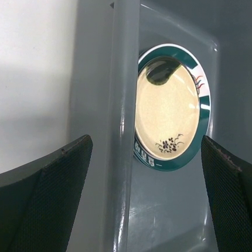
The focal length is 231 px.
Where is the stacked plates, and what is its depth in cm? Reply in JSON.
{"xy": [166, 108], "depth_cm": 35.2}
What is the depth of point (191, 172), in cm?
44.7
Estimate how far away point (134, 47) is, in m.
0.164
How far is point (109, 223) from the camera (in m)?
0.160
